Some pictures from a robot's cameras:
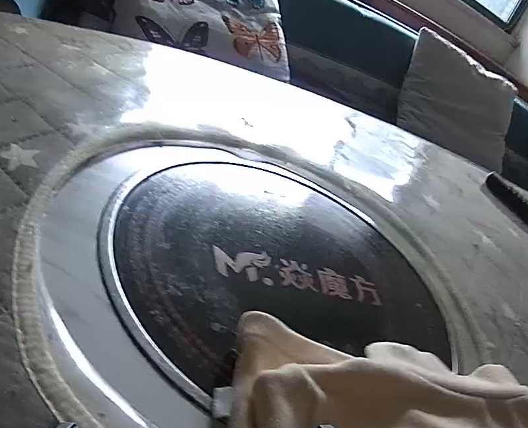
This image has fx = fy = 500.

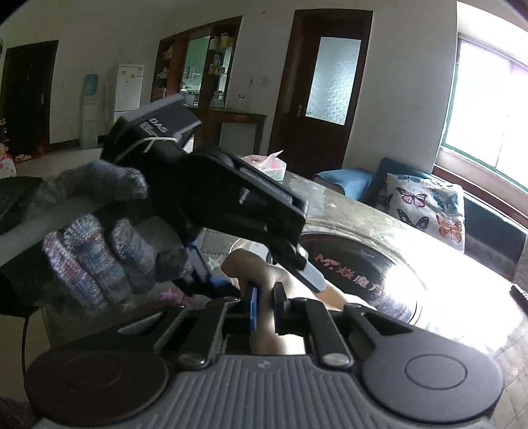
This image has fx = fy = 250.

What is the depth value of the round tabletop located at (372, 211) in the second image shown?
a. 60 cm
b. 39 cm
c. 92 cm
a
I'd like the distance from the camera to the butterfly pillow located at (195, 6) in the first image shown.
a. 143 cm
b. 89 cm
a
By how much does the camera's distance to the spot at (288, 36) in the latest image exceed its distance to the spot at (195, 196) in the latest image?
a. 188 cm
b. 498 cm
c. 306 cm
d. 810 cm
a
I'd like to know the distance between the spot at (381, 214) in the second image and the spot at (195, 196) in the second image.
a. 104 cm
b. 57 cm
b
